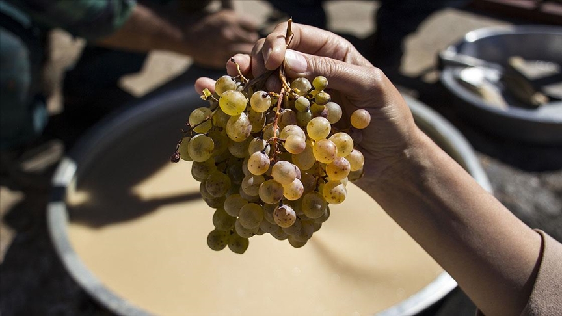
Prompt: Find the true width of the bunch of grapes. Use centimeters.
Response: 12.9 centimeters

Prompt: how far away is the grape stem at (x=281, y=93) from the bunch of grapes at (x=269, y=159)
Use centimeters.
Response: 4.8 centimeters

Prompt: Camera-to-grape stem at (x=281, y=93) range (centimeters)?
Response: 53.2 centimeters

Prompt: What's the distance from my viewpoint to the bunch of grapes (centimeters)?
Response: 51.8 centimeters

